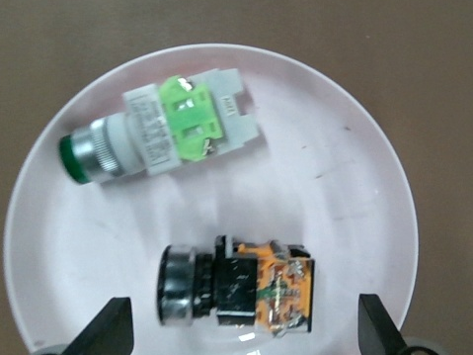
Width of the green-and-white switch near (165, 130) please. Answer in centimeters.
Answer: Around 3.6 centimeters across.
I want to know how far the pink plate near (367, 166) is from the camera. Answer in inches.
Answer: 7.4 inches, roughly.
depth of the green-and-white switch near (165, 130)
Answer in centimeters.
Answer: About 15.8 centimeters from the camera.
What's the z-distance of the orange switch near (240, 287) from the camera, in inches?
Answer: Somewhere near 6.4 inches.
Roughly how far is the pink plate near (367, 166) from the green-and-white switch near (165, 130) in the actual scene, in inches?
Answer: Roughly 3.8 inches in a straight line.
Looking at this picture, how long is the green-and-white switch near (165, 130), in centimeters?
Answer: I'd put the green-and-white switch near (165, 130) at 7.6 centimeters.
